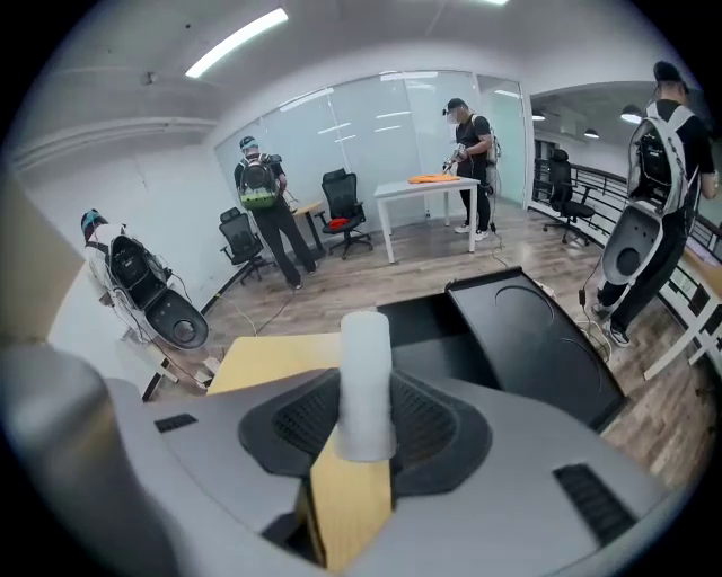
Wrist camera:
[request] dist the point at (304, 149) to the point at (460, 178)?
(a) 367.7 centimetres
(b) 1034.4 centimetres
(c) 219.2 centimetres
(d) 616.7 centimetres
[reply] c
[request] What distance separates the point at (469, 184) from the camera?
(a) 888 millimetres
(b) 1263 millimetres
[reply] b
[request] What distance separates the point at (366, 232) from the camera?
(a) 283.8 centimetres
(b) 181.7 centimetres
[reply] a
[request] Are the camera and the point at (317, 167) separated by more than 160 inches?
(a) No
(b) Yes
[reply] a
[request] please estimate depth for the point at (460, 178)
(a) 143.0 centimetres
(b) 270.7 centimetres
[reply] a
